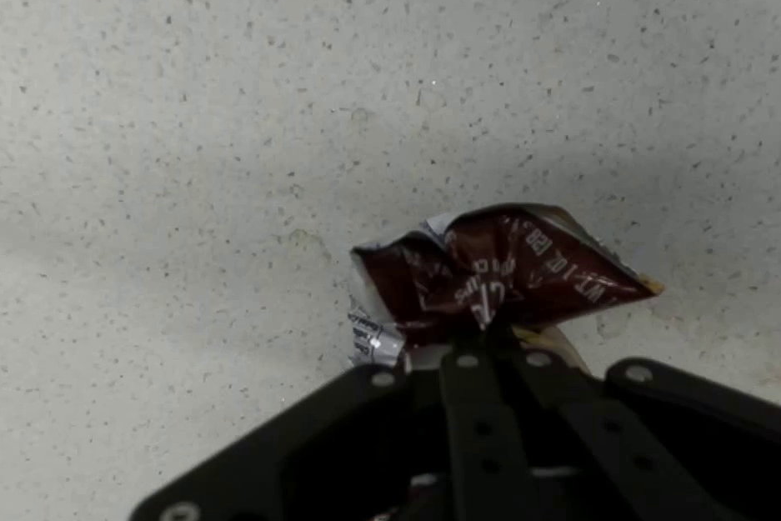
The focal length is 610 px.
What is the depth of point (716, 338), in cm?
27.3
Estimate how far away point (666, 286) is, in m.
0.263
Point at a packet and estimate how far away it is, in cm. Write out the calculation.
Pixel: (507, 267)
Edge pixels: (494, 205), (516, 324)
Apparent span = sqrt((516 - 494)^2 + (324 - 205)^2) = 121 px
Physical span: about 3.0 cm
Distance = focal length * physical span / apparent span = 610 * 3.0 / 121 = 15.1 cm
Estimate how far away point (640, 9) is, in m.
0.217
